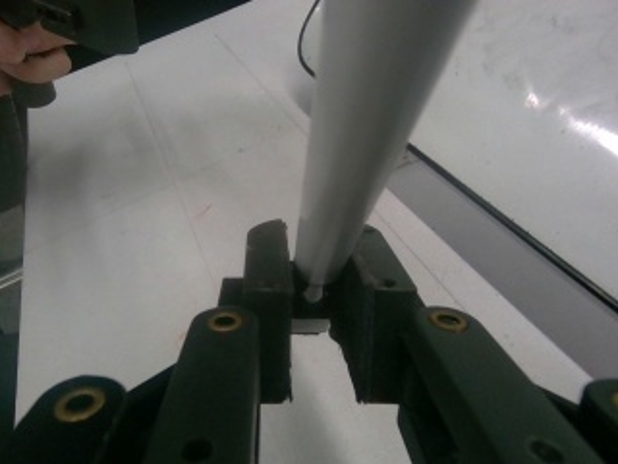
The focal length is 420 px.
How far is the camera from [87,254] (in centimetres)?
24.4

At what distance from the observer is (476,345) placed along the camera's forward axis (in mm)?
67

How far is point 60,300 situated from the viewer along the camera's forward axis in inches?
8.81

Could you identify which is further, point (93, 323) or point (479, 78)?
point (93, 323)

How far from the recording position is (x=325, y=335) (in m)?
0.185

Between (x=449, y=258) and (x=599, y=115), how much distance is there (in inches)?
3.09

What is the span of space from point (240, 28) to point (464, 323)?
0.417 metres

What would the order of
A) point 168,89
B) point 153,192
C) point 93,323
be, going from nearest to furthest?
point 93,323
point 153,192
point 168,89

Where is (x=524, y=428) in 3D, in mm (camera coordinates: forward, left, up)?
(51, -25, -23)

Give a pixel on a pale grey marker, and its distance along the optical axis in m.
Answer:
(358, 116), 0.045 m

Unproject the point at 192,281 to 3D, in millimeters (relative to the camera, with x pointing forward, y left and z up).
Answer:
(217, 62, -26)

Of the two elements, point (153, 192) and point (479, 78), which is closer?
point (479, 78)

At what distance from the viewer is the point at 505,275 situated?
18.8 centimetres

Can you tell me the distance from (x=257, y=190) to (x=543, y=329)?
16.1 centimetres

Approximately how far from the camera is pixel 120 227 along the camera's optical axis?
0.835ft

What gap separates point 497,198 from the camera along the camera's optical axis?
0.173m

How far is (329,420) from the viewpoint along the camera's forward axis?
0.162 meters

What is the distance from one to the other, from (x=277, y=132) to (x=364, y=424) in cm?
19.7
